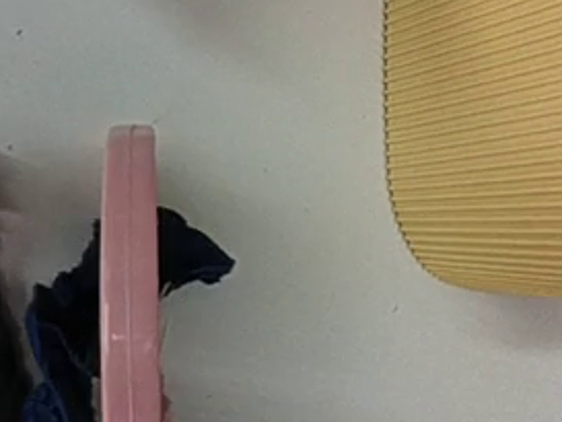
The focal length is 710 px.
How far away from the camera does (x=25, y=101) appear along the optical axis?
0.20 m

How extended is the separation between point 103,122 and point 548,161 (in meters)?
0.15

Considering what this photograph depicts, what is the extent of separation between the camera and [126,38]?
224mm

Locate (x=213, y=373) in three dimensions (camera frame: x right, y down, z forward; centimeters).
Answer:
(-2.2, 5.7, 24.2)

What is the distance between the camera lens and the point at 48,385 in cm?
19.1

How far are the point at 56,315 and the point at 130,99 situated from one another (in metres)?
0.07

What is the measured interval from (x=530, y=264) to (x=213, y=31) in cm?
14.7

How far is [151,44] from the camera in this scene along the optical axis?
230 mm

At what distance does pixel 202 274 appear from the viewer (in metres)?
0.23

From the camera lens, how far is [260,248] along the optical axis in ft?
0.84

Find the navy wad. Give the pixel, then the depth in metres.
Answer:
(56,355), 0.191 metres

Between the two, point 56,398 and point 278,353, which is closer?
point 56,398

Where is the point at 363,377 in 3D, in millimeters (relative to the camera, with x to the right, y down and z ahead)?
(35, 68, 288)

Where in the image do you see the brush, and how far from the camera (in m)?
[130,334], 0.105 m

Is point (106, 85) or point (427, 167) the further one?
point (427, 167)

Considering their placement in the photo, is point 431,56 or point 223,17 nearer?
point 223,17

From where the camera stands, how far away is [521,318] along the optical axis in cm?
36.6

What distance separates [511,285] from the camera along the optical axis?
11.30 inches

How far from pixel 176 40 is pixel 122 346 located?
0.16 metres
